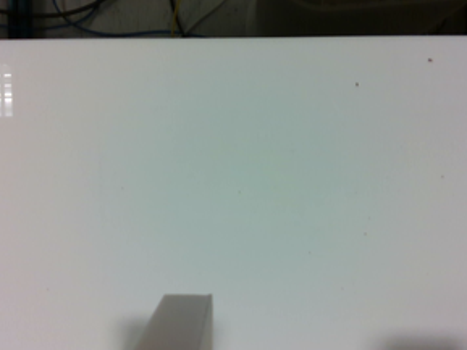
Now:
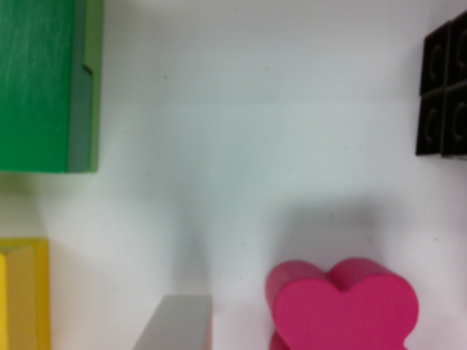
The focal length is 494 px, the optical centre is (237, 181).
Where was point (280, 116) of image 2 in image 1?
out of view
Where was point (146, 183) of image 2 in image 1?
out of view
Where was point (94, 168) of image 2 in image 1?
out of view
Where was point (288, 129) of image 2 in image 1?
out of view
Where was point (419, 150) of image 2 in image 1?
out of view
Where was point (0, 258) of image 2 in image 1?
out of view
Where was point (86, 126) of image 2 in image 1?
out of view
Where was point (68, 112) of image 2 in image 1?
out of view
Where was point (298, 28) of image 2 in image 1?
out of view
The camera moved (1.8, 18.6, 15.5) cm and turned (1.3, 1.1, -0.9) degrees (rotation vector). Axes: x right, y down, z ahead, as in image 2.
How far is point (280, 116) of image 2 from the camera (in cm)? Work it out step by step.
Same point in image 1: out of view, so can't triangulate
Estimated depth ≈ 16.0 cm
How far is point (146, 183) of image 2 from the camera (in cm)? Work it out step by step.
Same point in image 1: out of view, so can't triangulate
Estimated depth ≈ 16.0 cm
